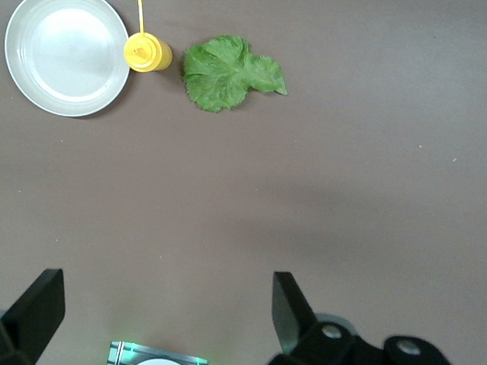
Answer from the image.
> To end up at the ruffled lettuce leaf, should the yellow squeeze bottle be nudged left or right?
right
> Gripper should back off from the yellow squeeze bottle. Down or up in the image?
down
